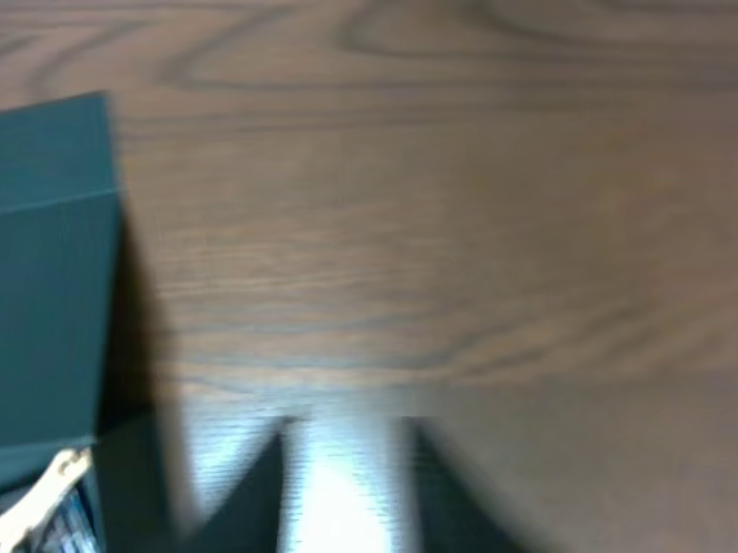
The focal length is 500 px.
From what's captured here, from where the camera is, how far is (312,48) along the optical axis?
364mm

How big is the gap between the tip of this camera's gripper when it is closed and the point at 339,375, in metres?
0.274

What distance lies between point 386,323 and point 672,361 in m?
0.204

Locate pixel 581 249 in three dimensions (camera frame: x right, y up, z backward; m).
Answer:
(0.151, 0.019, -0.361)

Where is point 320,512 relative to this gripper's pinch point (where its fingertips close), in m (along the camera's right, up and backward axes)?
(-0.032, -0.140, -0.272)

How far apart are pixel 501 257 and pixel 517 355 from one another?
2.81 inches

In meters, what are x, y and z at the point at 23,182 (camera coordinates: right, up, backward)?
(-0.266, 0.073, -0.370)

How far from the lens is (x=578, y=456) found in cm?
36.2

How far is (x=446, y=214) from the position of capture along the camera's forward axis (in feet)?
1.191

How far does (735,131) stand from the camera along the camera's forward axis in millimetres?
358

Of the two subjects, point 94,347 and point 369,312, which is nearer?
point 94,347

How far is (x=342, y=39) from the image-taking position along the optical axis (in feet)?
1.193

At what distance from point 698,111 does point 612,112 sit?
59 millimetres

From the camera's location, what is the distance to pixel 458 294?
36.3cm

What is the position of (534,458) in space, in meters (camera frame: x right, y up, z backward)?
(0.118, -0.131, -0.362)

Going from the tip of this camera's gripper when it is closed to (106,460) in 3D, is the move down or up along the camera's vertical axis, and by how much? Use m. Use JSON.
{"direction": "down", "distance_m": 0.079}

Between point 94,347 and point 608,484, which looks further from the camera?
point 608,484

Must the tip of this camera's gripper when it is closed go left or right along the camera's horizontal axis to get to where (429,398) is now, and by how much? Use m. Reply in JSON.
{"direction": "right", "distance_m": 0.048}

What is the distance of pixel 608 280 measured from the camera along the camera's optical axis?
0.360m

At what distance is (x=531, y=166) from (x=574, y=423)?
0.610 ft

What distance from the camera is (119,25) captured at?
368mm

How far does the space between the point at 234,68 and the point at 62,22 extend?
0.141 meters

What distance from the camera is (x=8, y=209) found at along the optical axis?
0.371m

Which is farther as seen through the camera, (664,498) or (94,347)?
(664,498)

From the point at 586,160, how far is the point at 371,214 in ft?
0.517
